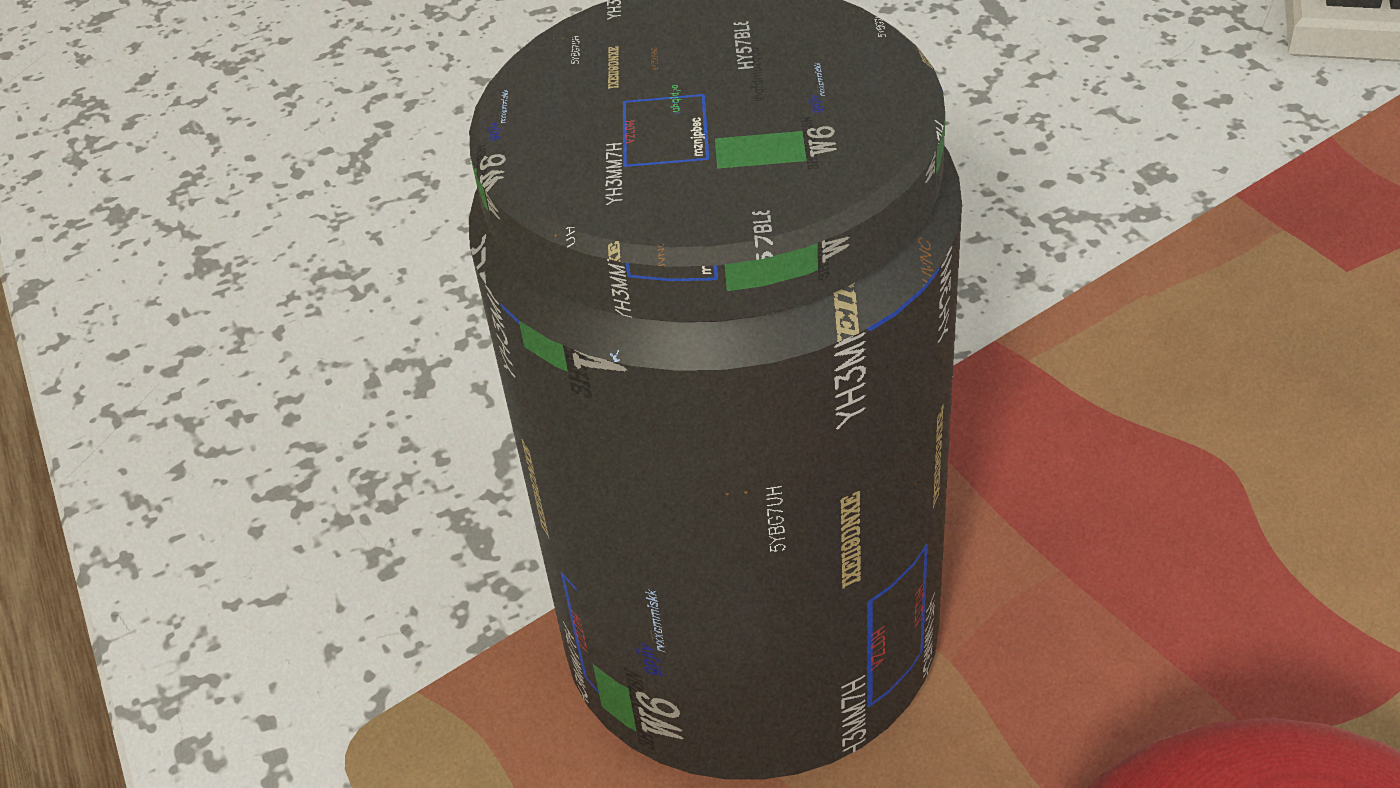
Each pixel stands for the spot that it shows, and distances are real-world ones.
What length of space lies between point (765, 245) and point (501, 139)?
5.1 centimetres

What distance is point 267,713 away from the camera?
352mm

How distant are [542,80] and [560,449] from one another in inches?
2.45

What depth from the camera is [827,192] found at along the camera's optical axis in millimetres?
235

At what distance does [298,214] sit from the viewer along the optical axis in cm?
48.0

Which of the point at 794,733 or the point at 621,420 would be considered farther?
the point at 794,733

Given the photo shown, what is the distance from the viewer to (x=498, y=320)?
25.9 centimetres

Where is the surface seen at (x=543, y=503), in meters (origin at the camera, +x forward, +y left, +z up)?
(0.289, 0.029, -0.020)

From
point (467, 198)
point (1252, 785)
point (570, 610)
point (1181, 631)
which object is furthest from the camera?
point (467, 198)

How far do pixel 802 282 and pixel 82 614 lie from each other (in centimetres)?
139.3

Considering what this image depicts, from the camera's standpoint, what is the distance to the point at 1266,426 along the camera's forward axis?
0.388 m

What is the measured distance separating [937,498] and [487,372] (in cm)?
16.5

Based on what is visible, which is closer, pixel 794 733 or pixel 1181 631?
pixel 794 733

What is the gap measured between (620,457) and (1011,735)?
125 mm

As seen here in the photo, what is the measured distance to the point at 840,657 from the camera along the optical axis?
0.982 feet

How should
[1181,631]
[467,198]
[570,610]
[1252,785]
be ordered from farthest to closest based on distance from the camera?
[467,198] → [1181,631] → [570,610] → [1252,785]

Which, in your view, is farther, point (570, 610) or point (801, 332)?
point (570, 610)

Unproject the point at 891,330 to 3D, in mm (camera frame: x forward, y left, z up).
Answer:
(247, -30, 10)

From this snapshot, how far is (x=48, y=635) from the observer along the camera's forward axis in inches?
57.39

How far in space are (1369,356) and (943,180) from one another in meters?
0.194

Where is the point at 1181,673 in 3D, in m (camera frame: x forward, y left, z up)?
(0.340, -0.105, -0.061)

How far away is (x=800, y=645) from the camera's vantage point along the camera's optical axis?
29.2 centimetres

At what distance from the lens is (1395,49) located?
1.600ft
